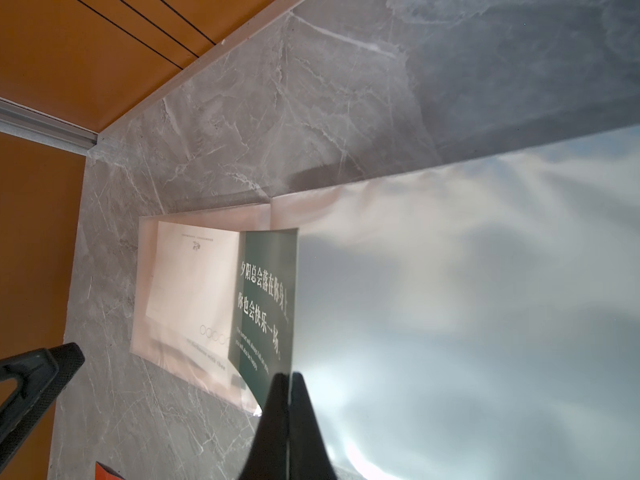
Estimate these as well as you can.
Compared with the spot at pixel (69, 157), is the spot at pixel (91, 390) farther from the camera? (yes/no)
Answer: No
The spot at pixel (92, 54) is how far from the spot at pixel (91, 390), in cm? Number only.
Answer: 43.9
Looking at this photo, is the spot at pixel (92, 54) farther from the camera than the spot at pixel (279, 64)? (yes/no)
Answer: Yes
If I'm looking through this camera, how far away is the spot at pixel (489, 331), in cm? Number only.
Answer: 12.3
I'd like the distance from the camera to the spot at pixel (341, 29). Report lengths in cm. Number only.
Answer: 19.8
